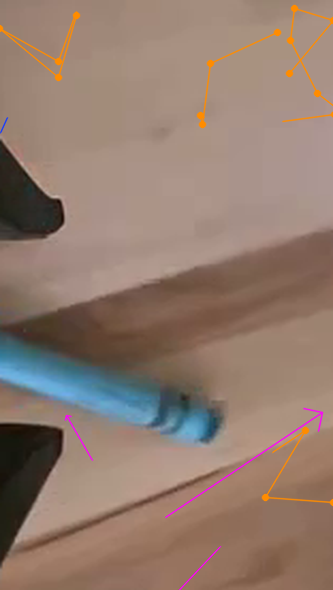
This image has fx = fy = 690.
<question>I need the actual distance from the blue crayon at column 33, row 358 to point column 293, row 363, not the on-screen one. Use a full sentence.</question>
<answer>Point column 293, row 363 lies at a distance from the blue crayon at column 33, row 358 of about 5.8 cm.</answer>
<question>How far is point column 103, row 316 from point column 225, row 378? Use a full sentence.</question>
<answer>The straight-line distance between point column 103, row 316 and point column 225, row 378 is 3.0 cm.</answer>
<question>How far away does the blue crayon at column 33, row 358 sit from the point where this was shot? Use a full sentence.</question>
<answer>The distance between the lens and the blue crayon at column 33, row 358 is 13.8 cm.</answer>
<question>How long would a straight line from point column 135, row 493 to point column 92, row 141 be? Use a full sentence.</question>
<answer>The direct distance between point column 135, row 493 and point column 92, row 141 works out to 7.5 cm.</answer>
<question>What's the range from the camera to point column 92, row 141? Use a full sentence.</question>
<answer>The depth of point column 92, row 141 is 14.4 cm.</answer>
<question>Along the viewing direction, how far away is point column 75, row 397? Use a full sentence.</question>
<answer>The camera sees point column 75, row 397 at a depth of 14.2 cm.</answer>
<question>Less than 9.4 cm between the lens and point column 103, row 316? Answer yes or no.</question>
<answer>No</answer>
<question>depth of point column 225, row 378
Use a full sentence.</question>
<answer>The camera's distance to point column 225, row 378 comes out to 15.3 cm.</answer>
